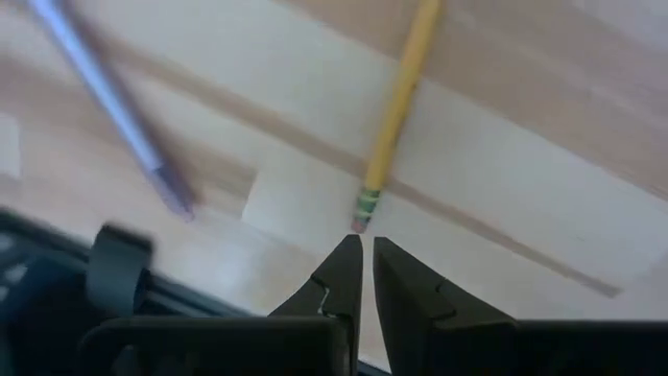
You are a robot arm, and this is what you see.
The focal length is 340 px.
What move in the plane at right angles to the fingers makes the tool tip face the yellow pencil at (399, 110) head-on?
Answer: right by 1.1 cm, then up by 4.1 cm
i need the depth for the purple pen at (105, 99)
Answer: 12.9 cm
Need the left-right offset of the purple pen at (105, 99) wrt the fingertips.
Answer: left by 9.9 cm
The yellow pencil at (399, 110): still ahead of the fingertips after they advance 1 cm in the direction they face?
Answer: yes
